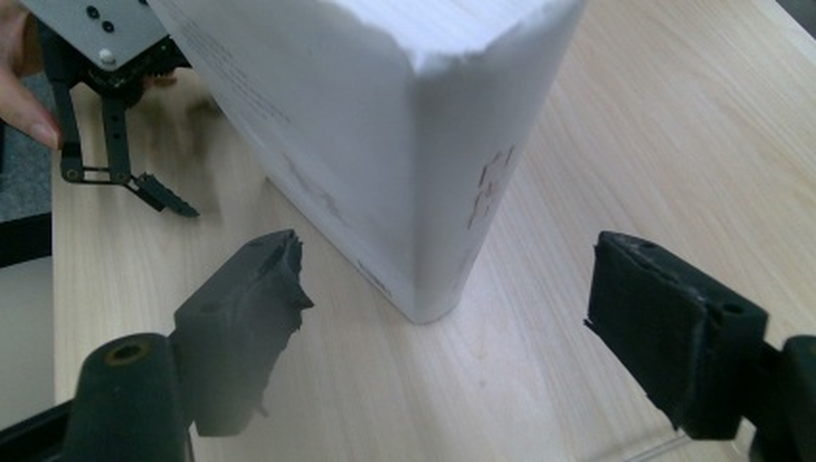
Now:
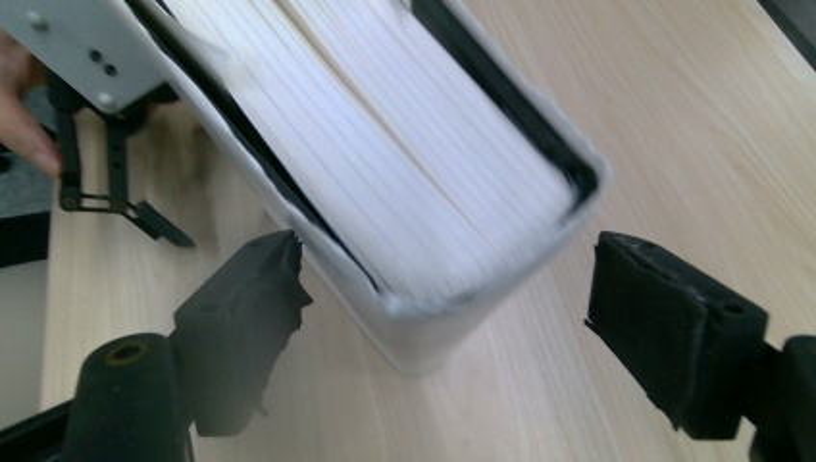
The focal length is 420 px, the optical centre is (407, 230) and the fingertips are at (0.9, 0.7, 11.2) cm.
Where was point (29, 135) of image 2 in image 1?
[27, 107]
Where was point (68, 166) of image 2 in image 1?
[67, 136]
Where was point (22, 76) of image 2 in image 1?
[16, 52]
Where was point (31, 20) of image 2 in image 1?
out of view
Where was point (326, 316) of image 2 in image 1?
[335, 274]
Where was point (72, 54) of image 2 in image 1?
[70, 12]
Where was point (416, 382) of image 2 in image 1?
[428, 328]
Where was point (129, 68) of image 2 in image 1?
[128, 24]
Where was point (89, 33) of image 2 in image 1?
out of view
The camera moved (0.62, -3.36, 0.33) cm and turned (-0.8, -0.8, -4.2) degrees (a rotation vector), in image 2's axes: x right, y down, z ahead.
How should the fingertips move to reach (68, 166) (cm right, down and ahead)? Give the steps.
In image 1: (67, 136)
Lens distortion: small
With the camera's turn undone = (67, 136) rotated by (0.8, 0.8, 4.2) degrees = (83, 107)
Shift in y = 107 - 166 = -59 px
Pixels from centre = 107 - 230 = -123 px
Depth = (focal length · move down - pixels from centre · move ahead) / shift = (420 · (-3.36) - (-123) · 0.33) / (-59) = (-1411.2 - (-40.59)) / (-59) = -1370.61 / (-59) = 23.2 cm
Right of the camera ≈ -19.0 cm
Down from the camera ≈ -3.6 cm
Offset = (right, down, depth) - fingertips = (-19.0, -3.6, 23.2) - (0.9, 0.7, 11.2) = (-19.9, -4.3, 12.0) cm
Is that point where the fingertips would close? no
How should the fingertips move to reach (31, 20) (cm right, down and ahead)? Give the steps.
In image 1: out of view, so can't triangulate
Estimated depth ≈ 17.1 cm
Right of the camera = (x - centre x) · depth / focal length = (31 - 407) · 17.1 / 420 = -15.3 cm
Down from the camera = (y - centre y) · depth / focal length = (20 - 230) · 17.1 / 420 = -8.6 cm
Offset = (right, down, depth) - fingertips = (-15.3, -8.6, 17.1) - (0.9, 0.7, 11.2) = (-16.2, -9.3, 5.9) cm
Is that point where the fingertips would close? no
